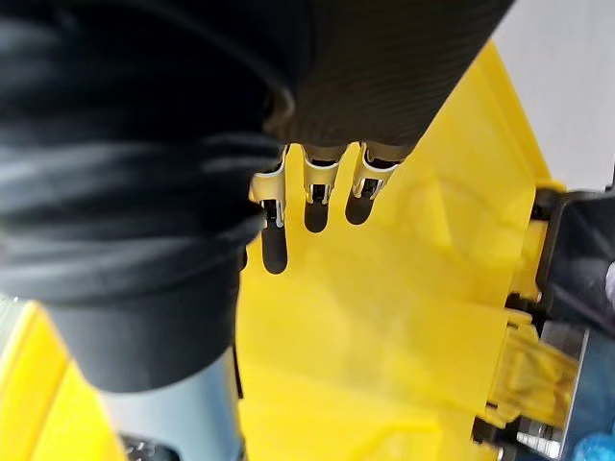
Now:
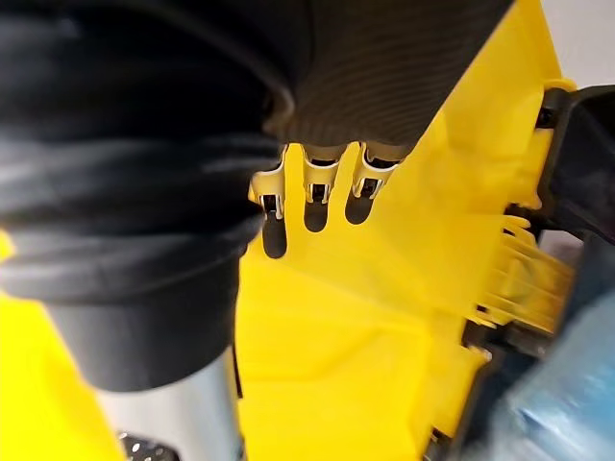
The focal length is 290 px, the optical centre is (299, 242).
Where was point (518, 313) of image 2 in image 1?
[525, 407]
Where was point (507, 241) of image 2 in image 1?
[512, 334]
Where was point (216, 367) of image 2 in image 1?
on the gripper
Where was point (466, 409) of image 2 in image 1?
out of view
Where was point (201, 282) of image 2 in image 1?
on the gripper
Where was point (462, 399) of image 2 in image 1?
out of view
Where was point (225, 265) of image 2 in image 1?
on the gripper
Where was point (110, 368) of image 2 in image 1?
on the gripper
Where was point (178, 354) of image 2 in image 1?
on the gripper
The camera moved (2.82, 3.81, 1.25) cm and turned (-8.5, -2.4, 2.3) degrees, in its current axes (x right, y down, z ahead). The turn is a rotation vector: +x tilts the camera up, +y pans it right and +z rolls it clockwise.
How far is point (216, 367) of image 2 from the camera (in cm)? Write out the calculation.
In image 1: it moves with the camera, so can't triangulate
Depth ≈ 6.8 cm
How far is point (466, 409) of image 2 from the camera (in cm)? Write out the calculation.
In image 1: out of view, so can't triangulate
Depth ≈ 26.8 cm
